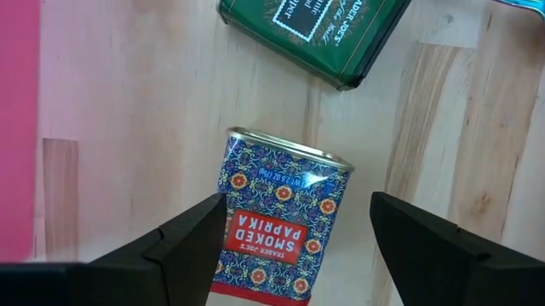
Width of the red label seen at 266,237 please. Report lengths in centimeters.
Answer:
1.9 cm
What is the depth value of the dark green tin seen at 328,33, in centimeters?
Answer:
13.5 cm
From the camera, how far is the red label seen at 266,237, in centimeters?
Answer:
12.3 cm
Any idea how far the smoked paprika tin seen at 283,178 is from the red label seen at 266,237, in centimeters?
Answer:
2.8 cm
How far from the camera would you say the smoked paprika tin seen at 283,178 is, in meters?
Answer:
0.119 m
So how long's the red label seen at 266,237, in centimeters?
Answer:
3.3 cm
